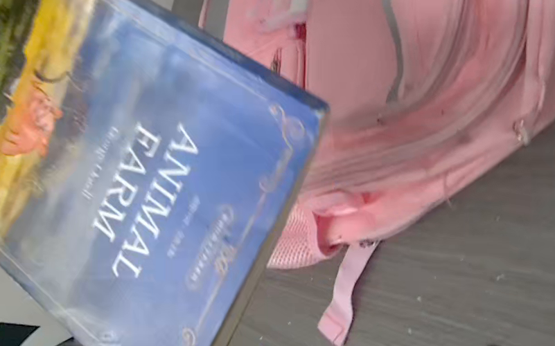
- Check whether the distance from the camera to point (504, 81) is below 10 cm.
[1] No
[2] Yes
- 1
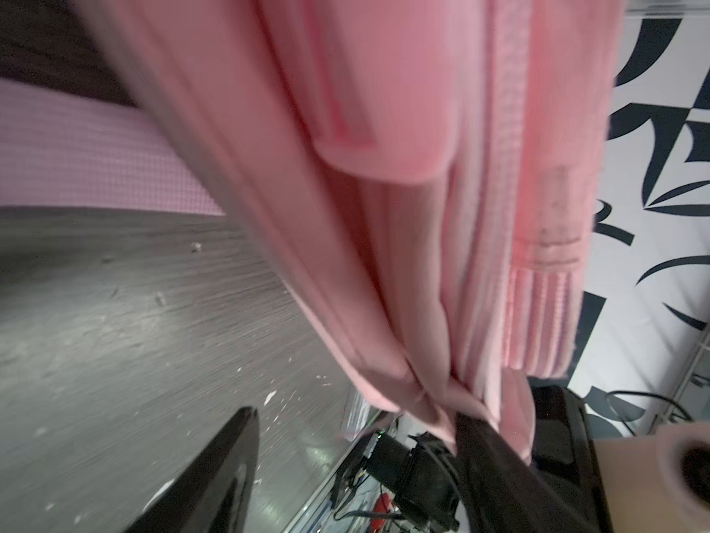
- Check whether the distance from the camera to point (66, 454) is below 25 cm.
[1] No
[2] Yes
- 2
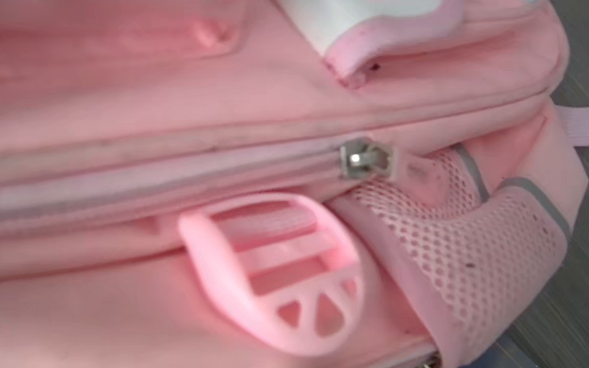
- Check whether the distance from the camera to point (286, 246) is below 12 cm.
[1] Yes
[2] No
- 1
